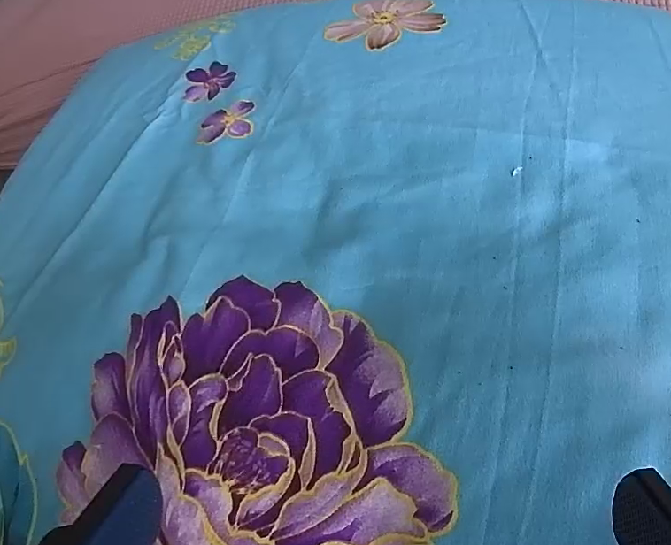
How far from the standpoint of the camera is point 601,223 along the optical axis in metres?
0.23

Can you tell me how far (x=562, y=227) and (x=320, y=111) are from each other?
16.2cm

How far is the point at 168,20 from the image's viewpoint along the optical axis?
1.723 feet

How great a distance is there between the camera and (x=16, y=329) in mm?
271

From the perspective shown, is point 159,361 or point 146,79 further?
point 146,79

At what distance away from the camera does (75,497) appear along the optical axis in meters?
0.21

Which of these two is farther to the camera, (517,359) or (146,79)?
(146,79)

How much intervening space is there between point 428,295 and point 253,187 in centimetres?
12.3

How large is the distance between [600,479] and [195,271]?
20.6cm

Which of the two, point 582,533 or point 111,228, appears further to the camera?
point 111,228

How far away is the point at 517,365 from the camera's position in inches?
7.78

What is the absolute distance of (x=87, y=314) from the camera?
266 mm

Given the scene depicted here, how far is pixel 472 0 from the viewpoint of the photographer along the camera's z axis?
0.36 meters

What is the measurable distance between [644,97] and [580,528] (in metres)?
0.24

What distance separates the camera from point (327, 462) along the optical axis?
19.5cm

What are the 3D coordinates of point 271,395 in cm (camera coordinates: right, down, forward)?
(-2.6, 4.9, 21.4)

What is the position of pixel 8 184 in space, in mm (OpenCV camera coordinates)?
(-261, -73, 372)

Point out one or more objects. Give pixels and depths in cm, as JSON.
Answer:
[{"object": "blue floral cloth", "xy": [462, 235], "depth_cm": 24.3}]
